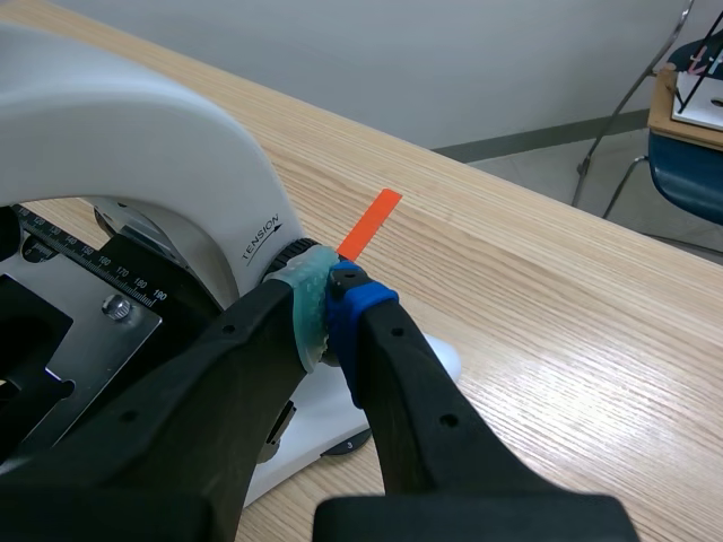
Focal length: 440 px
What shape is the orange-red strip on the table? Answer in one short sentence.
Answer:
It is a narrow rectangle.
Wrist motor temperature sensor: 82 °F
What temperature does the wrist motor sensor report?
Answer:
82 °F
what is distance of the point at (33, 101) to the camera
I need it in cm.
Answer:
9.2
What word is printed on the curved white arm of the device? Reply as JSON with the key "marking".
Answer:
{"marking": "TENSION"}
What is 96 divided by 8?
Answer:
12
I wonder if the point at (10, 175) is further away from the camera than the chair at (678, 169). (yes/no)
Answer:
no
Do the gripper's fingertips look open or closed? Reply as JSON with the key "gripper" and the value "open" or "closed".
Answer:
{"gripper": "closed"}
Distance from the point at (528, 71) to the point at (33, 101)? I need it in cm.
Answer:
129.2
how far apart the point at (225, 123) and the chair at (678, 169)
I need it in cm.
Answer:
95.3
